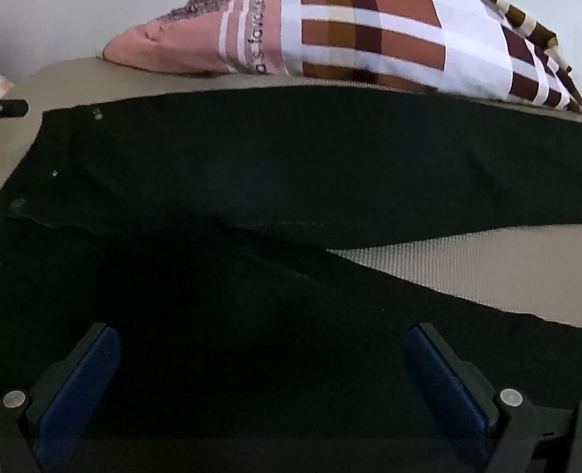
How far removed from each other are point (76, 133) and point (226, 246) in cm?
26.1

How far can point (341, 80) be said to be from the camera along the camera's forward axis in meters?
0.377

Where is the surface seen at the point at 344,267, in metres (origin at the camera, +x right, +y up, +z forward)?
(0.037, -0.021, 0.232)

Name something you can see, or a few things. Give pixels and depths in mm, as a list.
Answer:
- patterned pillow (374,29): 329 mm

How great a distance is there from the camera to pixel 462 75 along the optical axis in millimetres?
348

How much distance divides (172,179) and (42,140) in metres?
0.225

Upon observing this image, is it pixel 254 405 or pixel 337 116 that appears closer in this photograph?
pixel 254 405

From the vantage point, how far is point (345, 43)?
0.340m

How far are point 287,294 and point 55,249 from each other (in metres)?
0.191

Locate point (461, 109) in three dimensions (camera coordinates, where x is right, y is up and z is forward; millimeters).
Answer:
(204, 147, 345)

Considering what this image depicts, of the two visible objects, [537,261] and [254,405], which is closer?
[254,405]

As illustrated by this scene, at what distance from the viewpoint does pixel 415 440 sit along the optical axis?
165mm

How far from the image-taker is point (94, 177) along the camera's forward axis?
0.281 metres

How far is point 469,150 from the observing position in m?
0.305

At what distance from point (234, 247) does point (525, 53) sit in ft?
1.542

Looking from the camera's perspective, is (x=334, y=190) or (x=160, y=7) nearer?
(x=334, y=190)

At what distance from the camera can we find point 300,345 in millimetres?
201

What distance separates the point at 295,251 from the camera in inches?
9.34
